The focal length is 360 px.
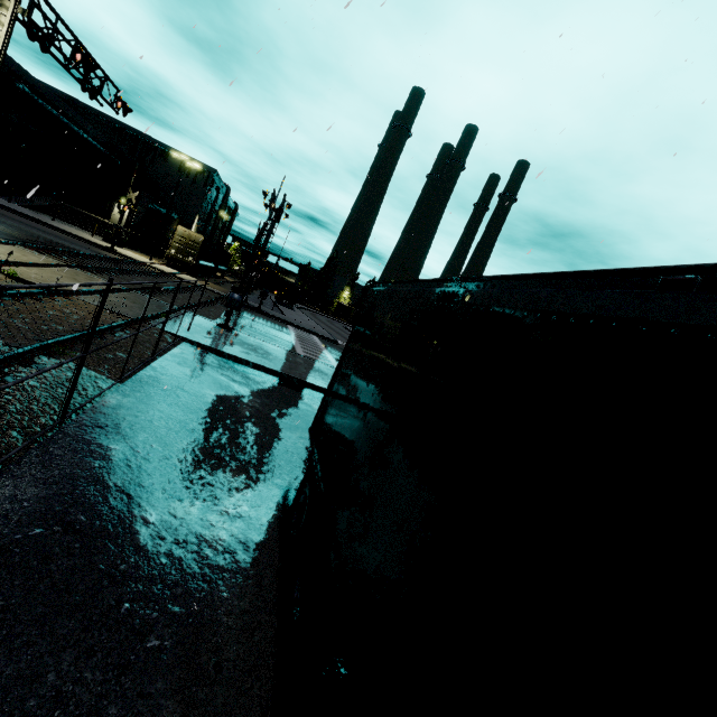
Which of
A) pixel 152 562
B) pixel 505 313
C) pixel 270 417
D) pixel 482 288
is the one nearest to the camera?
pixel 505 313

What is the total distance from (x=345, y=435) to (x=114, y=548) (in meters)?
2.69

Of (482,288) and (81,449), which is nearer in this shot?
(482,288)

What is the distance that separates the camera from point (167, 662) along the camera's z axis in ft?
10.1

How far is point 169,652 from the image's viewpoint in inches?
125

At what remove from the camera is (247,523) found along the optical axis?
519 centimetres

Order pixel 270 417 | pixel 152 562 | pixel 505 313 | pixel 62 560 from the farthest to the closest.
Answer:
pixel 270 417
pixel 152 562
pixel 62 560
pixel 505 313

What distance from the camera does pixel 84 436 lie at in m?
5.02

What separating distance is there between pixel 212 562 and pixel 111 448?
7.21 ft

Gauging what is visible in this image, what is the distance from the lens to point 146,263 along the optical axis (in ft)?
96.3

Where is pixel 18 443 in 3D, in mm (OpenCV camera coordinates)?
(-4046, 1006, 4266)

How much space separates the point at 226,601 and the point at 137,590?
895 mm

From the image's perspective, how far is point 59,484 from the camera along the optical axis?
402cm

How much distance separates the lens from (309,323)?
42.5 metres

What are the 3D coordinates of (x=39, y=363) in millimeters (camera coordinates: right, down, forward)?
(-5414, 86, 6090)

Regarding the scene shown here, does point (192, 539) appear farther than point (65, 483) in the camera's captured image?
Yes

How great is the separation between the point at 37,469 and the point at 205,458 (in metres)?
2.52

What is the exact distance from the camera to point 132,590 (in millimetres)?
3521

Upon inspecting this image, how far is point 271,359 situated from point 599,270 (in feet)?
44.3

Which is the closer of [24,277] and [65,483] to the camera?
[65,483]

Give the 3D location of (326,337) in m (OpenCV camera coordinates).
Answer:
(-3.03, -1.97, 34.06)

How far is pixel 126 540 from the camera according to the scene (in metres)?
3.93

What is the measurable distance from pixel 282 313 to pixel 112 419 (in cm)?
3665
